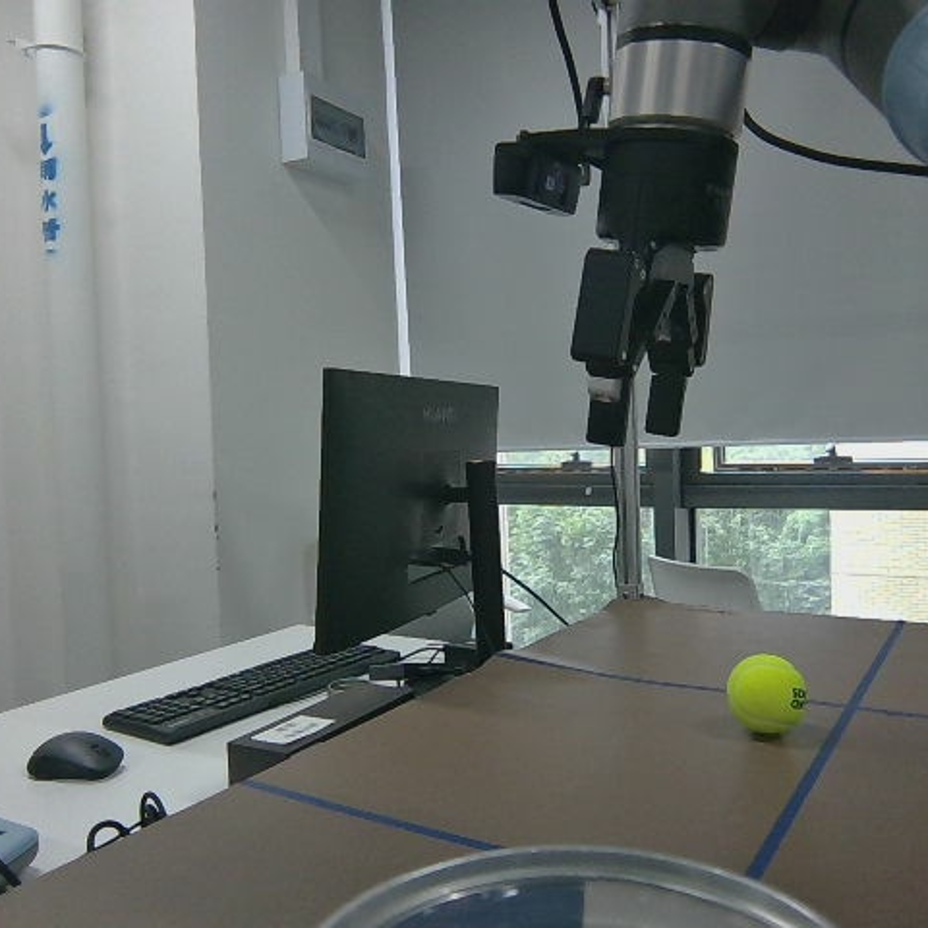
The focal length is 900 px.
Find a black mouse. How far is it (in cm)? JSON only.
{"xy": [72, 754], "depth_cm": 101.0}
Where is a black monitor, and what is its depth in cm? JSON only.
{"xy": [408, 443], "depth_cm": 113.9}
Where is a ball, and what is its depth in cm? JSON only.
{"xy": [764, 687], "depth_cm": 77.6}
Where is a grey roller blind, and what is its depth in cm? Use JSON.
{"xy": [851, 281], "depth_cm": 235.9}
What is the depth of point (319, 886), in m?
0.552
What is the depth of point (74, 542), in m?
2.345
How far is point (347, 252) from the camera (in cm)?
273.3
